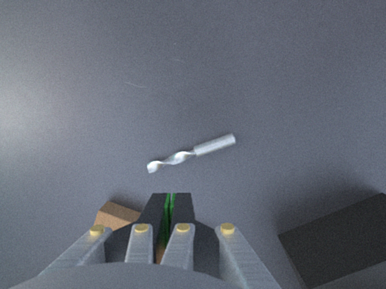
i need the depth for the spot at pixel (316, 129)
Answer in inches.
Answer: roughly 9.1 in
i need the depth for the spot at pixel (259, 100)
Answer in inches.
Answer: roughly 8.9 in
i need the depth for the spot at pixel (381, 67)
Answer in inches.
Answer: roughly 8.6 in
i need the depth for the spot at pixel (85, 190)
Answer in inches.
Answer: roughly 9.8 in
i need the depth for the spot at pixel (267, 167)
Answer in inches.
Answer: roughly 9.4 in
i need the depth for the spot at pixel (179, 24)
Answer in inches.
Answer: roughly 8.5 in
